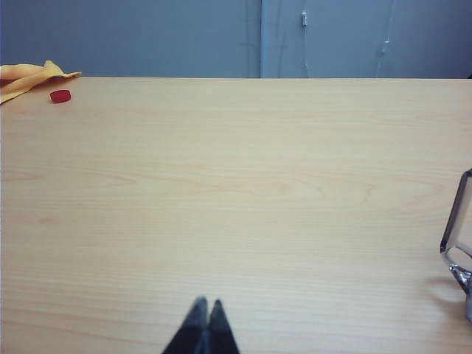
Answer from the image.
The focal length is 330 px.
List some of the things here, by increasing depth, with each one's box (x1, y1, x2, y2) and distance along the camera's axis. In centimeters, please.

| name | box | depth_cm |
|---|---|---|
| red bottle cap | [50, 90, 71, 103] | 60.0 |
| yellow cloth | [0, 60, 81, 104] | 67.3 |

